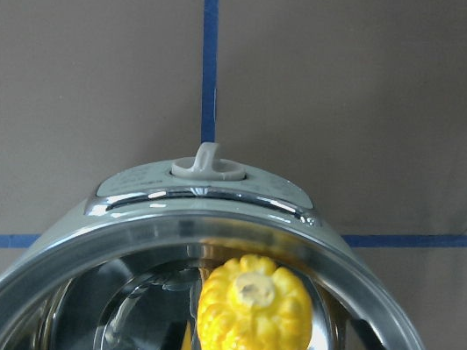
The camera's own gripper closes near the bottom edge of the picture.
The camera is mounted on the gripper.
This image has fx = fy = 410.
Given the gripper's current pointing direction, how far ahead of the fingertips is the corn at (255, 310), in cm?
0.6
